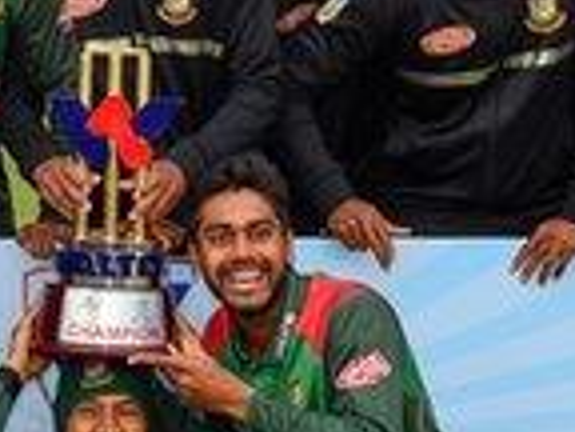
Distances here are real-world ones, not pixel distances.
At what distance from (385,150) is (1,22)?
1275 millimetres

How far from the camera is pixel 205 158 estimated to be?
6.62 m

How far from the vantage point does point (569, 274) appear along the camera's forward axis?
6888 mm

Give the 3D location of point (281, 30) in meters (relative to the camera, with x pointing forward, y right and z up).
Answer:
(7.24, -0.02, 0.58)

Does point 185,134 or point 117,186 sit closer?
point 117,186

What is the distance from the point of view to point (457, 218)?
7.08 metres

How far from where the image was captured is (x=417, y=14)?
6.94 meters

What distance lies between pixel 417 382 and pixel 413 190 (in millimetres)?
1016

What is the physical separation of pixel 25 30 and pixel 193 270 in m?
0.86

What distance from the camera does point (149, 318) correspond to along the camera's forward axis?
565cm

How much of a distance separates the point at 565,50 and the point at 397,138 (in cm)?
57

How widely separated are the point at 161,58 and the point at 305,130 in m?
0.48

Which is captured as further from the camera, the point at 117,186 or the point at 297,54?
the point at 297,54

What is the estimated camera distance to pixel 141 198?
5.97 m

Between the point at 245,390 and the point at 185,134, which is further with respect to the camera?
the point at 185,134

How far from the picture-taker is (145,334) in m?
5.65

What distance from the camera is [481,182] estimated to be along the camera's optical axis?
23.1ft

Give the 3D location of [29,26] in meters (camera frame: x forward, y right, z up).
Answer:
(6.73, -0.75, 0.56)

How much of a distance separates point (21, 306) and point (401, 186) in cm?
127

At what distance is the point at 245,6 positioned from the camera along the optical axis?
22.7ft

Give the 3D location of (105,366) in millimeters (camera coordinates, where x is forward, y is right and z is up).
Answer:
(5900, -464, -383)
